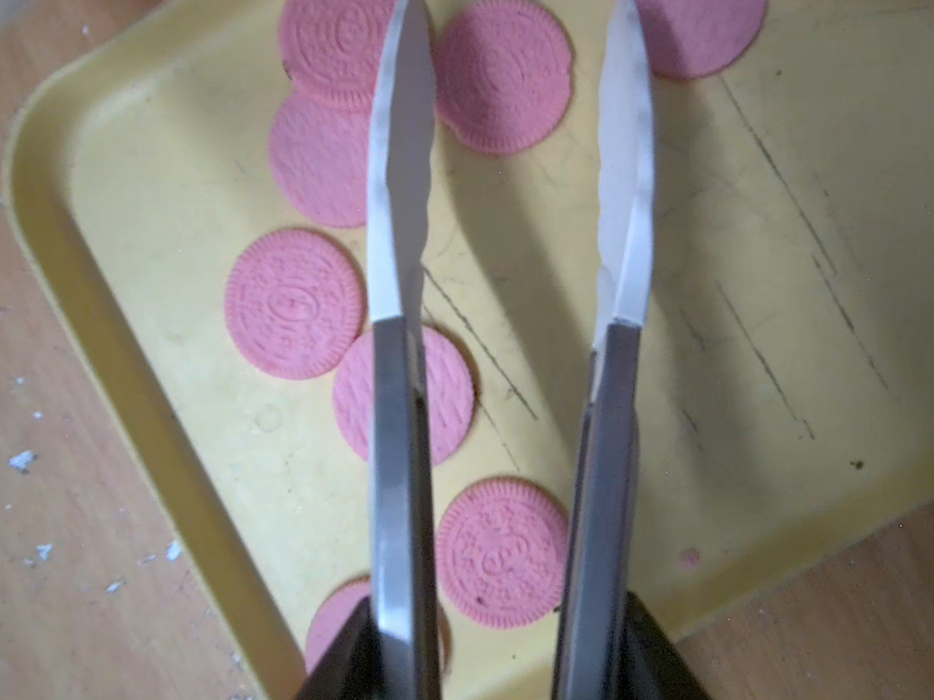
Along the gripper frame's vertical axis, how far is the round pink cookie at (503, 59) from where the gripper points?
0.09 m up
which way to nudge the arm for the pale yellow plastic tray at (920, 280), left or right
Right
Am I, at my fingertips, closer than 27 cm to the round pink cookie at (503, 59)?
Yep
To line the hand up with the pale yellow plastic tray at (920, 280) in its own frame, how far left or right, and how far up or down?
0.13 m to the right, then 0.04 m up
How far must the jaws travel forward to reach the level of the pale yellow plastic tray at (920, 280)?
0.08 m
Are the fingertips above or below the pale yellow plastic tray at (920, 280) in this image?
Below
